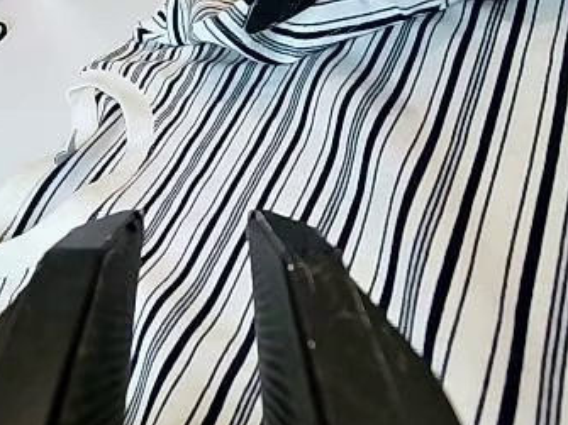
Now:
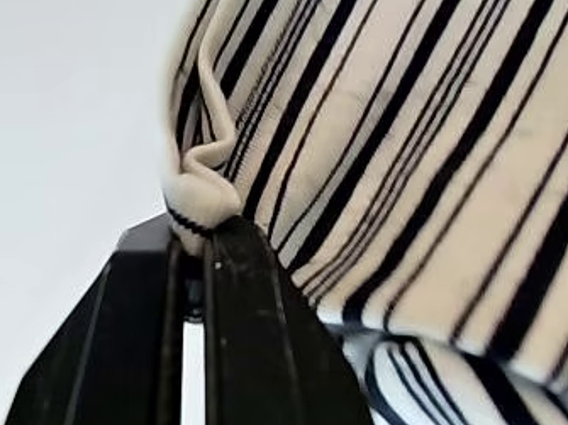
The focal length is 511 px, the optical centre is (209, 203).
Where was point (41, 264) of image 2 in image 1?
out of view
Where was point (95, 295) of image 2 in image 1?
on the gripper
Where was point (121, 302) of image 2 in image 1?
on the gripper
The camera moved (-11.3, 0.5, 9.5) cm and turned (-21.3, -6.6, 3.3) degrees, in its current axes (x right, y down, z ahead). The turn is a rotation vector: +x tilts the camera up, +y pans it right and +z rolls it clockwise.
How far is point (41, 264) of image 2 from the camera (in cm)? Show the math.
In image 1: out of view, so can't triangulate
Depth by eye ≈ 18.3 cm
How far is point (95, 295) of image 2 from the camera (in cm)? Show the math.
In image 1: it moves with the camera, so can't triangulate
Depth by eye ≈ 7.0 cm
